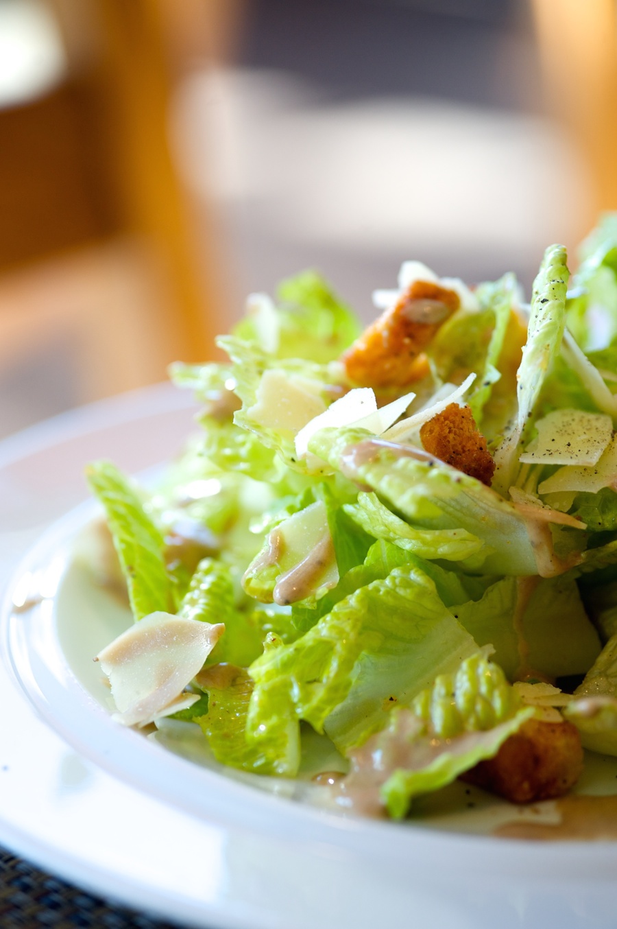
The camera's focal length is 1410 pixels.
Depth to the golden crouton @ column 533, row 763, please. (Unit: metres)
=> 0.344 metres
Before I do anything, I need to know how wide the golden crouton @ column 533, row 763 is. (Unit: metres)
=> 0.018 metres
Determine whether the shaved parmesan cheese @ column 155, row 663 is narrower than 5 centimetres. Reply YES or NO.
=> YES
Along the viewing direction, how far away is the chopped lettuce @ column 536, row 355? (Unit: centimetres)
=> 38.0 centimetres
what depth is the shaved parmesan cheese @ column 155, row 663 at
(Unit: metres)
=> 0.386 metres
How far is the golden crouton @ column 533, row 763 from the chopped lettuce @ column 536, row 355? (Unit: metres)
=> 0.108 metres
